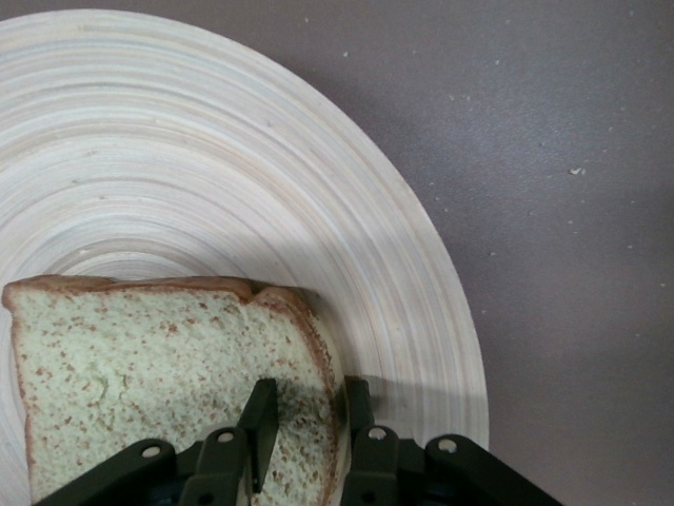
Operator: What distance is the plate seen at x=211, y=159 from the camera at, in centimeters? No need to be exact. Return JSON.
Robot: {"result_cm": 16}
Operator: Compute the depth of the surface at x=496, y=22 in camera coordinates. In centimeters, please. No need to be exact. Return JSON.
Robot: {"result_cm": 17}
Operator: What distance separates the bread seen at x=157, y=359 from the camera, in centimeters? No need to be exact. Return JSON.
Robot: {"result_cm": 17}
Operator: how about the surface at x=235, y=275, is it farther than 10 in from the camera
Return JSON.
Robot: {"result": false}
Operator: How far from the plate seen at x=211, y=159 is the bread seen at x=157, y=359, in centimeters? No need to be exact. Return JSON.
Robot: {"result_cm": 8}
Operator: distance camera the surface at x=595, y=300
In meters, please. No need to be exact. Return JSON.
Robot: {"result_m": 0.17}
